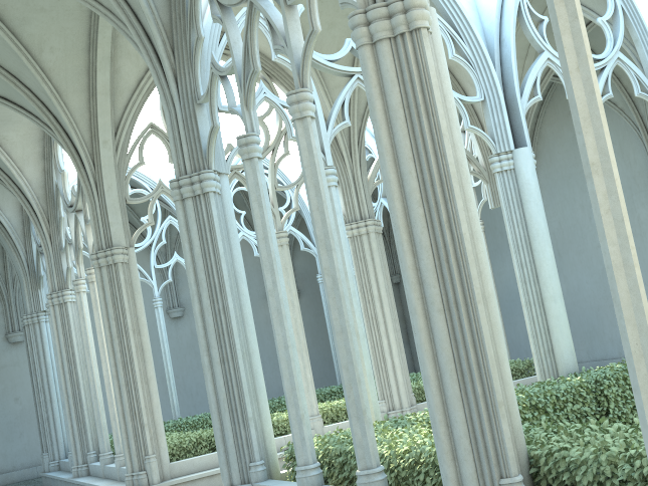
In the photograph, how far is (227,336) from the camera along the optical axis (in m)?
9.91

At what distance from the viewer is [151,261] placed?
76.8 feet

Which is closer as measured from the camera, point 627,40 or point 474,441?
point 474,441

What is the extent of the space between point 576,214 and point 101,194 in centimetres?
1312

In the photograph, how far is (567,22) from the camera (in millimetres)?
4684

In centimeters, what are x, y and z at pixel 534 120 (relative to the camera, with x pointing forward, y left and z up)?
(2363, -566, 328)

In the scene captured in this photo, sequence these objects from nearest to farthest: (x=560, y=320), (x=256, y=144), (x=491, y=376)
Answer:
(x=491, y=376) → (x=256, y=144) → (x=560, y=320)

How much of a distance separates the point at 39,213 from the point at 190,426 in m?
6.66

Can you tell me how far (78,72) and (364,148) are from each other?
5433 millimetres

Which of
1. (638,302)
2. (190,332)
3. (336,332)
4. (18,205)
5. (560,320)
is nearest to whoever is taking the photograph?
(638,302)

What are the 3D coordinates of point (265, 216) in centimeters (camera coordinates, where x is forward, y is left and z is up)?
(875, 56, 26)

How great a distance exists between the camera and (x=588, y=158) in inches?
181

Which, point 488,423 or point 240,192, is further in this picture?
point 240,192

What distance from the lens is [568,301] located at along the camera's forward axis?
23.4m

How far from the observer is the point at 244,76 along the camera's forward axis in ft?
29.1

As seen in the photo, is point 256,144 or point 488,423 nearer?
point 488,423

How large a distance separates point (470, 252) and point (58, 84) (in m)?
9.85

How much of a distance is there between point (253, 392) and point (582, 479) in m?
5.10

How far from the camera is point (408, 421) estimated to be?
9.75 meters

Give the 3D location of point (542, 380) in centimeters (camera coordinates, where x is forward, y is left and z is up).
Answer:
(1190, -295, -186)

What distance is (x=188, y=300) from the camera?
27975 millimetres

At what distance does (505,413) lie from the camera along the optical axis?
223 inches

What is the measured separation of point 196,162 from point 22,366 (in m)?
17.5
